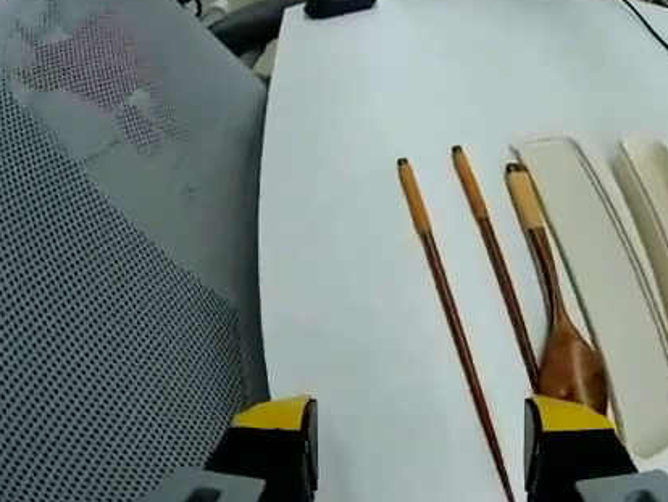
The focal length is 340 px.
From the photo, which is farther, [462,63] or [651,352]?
[462,63]

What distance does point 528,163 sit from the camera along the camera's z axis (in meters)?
0.21

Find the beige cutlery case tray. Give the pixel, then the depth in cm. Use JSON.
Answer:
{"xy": [596, 262], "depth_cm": 16.8}

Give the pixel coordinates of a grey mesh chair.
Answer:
(57, 196)

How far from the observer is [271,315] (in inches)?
8.10

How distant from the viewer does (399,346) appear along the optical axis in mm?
180

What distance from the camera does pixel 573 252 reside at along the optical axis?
0.574 ft

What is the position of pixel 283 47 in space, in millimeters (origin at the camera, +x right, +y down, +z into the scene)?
(-75, -245, 365)

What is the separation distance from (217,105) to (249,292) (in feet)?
0.54

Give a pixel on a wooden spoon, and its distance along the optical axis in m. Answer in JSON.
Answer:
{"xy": [549, 284], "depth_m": 0.168}

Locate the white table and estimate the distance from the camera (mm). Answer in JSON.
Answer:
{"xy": [363, 99], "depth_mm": 279}

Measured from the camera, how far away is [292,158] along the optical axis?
262mm

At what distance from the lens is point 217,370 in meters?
0.20

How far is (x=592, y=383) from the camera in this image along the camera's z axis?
13.3 cm

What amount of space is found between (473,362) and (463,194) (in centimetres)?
11.0

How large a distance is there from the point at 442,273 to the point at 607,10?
55.7cm

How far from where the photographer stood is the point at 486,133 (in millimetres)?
233

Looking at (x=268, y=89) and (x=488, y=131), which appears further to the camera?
(x=268, y=89)

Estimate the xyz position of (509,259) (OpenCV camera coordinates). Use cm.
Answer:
(10.4, 0.5, 18.5)

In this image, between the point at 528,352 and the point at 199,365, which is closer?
the point at 528,352

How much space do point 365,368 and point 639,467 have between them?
0.588 ft
